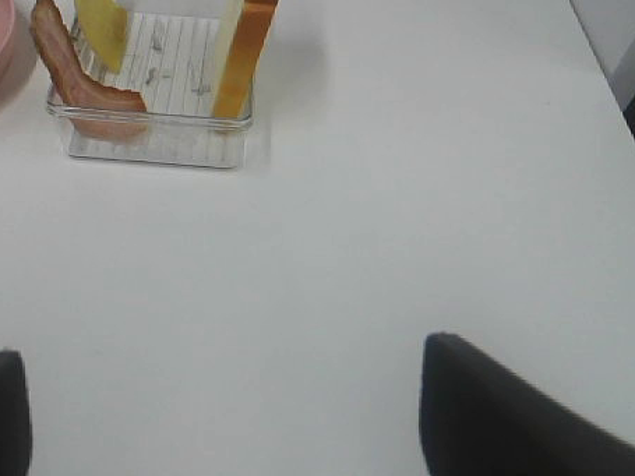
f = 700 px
Prompt: Should the TCP slide left or right to align with the bacon strip @ (80, 91)?
Response: left

Prompt: How much farther forward along the gripper's axis is the bacon strip @ (80, 91) than the fingertips? Roughly is fine.
Response: 359 mm

